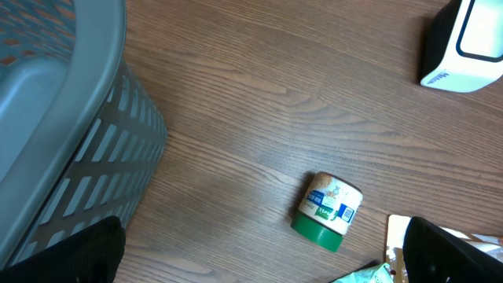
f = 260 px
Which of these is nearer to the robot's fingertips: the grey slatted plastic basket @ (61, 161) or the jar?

grey slatted plastic basket

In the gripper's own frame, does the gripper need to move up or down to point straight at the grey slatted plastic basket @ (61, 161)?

up

